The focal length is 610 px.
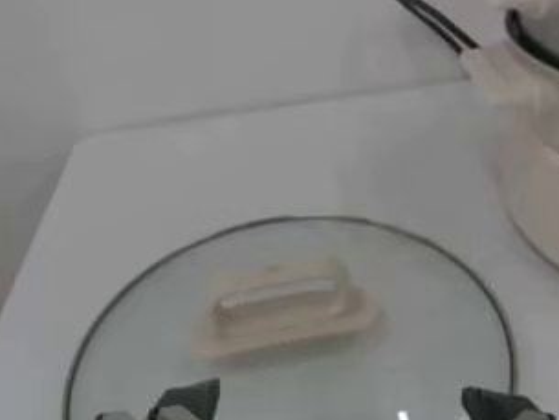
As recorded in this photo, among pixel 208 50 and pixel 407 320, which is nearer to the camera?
pixel 407 320

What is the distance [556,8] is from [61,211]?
43.2 centimetres

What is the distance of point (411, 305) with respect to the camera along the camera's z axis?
1.273 ft

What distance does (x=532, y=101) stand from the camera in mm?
354

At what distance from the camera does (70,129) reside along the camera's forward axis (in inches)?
26.33

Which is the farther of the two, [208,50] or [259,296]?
[208,50]

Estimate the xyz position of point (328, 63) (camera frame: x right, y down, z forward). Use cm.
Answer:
(5.3, -15.4, 65.5)

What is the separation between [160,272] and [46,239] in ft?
0.43

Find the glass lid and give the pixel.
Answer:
(290,323)

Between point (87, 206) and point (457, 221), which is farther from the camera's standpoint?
point (87, 206)

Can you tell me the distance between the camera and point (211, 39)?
0.63 metres

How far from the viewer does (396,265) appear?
42.4cm

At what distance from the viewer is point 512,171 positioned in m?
0.43

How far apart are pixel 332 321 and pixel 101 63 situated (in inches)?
16.17

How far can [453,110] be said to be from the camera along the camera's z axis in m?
0.62

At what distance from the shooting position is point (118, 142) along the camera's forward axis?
655mm

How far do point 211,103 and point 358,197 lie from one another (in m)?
0.23

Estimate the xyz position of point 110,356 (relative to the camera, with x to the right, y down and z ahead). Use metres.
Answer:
(-0.110, 0.096, 0.393)
